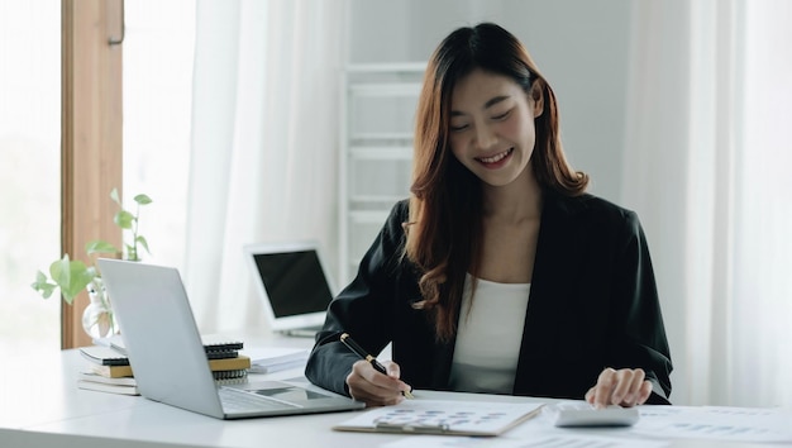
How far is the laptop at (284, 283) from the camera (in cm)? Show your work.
Edges: (289, 242), (289, 335)
Actual span ≈ 28.8 cm
Span in pixels = 335 - 242 = 93 px
Focal length ≈ 1100 px
Distance from the camera = focal length * actual span / span in pixels = 1100 * 28.8 / 93 = 340.6 cm
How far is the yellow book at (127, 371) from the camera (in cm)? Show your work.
Edges: (94, 373), (250, 364)
Actual span ≈ 29.2 cm
Span in pixels = sqrt((250 - 94)^2 + (373 - 364)^2) = 156 px
Distance from the camera = focal length * actual span / span in pixels = 1100 * 29.2 / 156 = 205.9 cm
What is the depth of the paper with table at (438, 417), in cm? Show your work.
Edges: (333, 427), (543, 404)
Actual span ≈ 31.4 cm
Span in pixels = sqrt((543 - 333)^2 + (427 - 404)^2) = 211 px
Distance from the camera = focal length * actual span / span in pixels = 1100 * 31.4 / 211 = 163.7 cm
